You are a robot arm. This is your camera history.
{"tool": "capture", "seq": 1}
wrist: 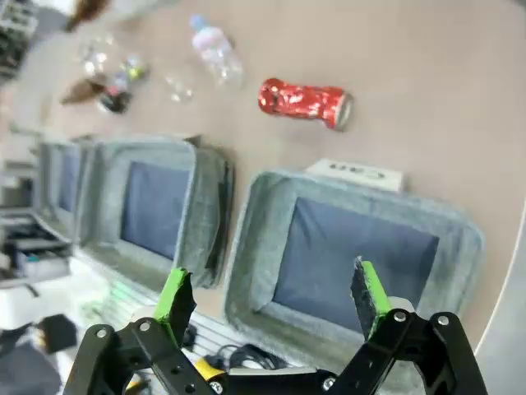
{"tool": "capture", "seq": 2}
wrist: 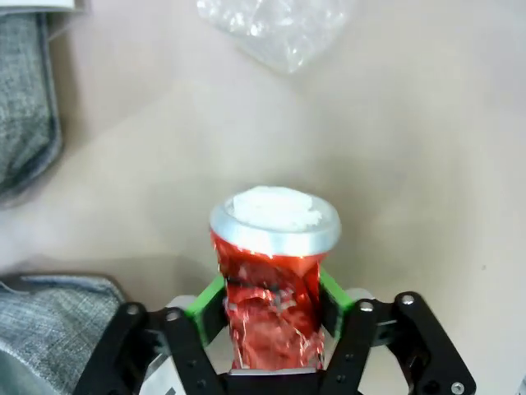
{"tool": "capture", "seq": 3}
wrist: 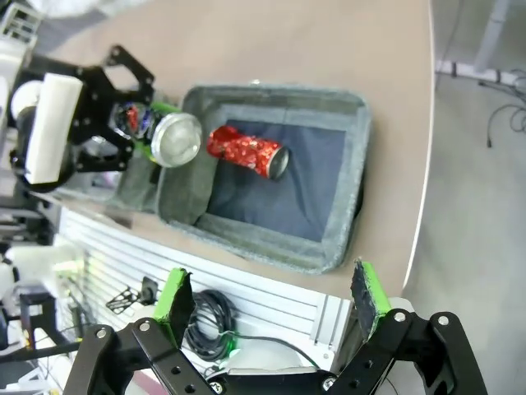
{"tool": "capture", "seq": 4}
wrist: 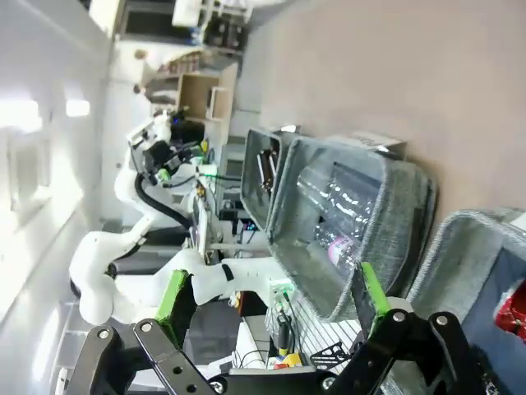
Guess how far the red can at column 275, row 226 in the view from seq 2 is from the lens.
Its depth is about 0.113 metres.

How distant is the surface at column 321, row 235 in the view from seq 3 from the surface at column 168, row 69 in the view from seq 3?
They're about 0.466 metres apart.

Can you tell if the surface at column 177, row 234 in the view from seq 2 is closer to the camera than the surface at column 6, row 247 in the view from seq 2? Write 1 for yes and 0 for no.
1

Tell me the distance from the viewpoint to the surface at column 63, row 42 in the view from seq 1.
Somewhere near 2.232 metres.

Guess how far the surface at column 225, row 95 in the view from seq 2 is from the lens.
Around 0.136 metres.

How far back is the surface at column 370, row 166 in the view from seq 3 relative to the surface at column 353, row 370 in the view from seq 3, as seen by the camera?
0.315 metres.

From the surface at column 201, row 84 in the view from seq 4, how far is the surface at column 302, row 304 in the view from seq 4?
Around 1.894 metres.

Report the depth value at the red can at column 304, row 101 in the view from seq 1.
0.370 metres, roughly.

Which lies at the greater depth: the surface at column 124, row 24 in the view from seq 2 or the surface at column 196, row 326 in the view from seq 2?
Farther: the surface at column 124, row 24 in the view from seq 2

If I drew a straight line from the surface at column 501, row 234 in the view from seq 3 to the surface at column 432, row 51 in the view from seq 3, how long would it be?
Straight line: 0.983 metres.

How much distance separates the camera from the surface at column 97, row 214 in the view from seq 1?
0.546 metres from the camera.

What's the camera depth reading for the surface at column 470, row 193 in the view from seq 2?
Approximately 0.136 metres.

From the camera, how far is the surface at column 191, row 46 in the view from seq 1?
Around 0.505 metres.

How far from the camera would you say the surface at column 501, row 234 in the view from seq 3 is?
I'd say 0.936 metres.

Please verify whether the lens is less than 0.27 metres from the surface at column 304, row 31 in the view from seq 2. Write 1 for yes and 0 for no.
1

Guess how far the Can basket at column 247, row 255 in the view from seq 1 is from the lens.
Its depth is about 0.412 metres.

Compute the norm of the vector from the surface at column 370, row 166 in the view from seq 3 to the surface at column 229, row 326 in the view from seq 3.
My estimate is 0.423 metres.

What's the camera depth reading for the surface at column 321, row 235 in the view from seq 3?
Roughly 0.404 metres.

